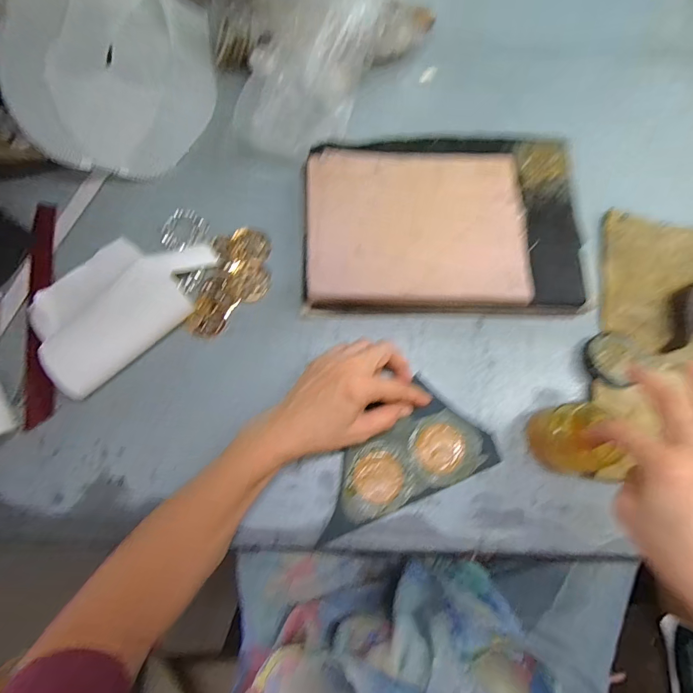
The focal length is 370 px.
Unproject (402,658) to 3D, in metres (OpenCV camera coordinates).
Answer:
(0.050, 0.283, 0.335)

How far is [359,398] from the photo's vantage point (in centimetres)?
31.6

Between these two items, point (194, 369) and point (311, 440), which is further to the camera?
point (194, 369)

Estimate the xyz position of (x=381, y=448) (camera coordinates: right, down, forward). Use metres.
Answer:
(0.034, 0.100, 0.363)

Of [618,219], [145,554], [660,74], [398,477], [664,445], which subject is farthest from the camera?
[660,74]

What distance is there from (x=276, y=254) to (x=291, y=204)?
0.069 meters

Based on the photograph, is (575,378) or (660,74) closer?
(575,378)

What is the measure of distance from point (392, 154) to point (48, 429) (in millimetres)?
457

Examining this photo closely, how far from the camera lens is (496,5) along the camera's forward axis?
0.608 metres

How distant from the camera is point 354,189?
15.60 inches

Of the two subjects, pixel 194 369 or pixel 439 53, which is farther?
pixel 439 53

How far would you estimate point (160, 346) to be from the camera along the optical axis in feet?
1.271

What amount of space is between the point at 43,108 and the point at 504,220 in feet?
1.674

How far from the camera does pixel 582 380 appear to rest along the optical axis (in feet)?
1.260

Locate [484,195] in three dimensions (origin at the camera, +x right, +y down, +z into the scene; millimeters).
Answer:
(149, -163, 399)

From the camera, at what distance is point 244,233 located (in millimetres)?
426

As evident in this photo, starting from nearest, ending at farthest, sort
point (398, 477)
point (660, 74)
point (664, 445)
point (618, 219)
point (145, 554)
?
point (664, 445), point (145, 554), point (398, 477), point (618, 219), point (660, 74)

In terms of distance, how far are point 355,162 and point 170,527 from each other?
0.396 metres

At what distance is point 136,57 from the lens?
46.1 centimetres

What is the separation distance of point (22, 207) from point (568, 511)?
67.0 centimetres

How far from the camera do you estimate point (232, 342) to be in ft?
1.298

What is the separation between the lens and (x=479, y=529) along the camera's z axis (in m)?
0.348

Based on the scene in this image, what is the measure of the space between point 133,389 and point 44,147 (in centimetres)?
27.5
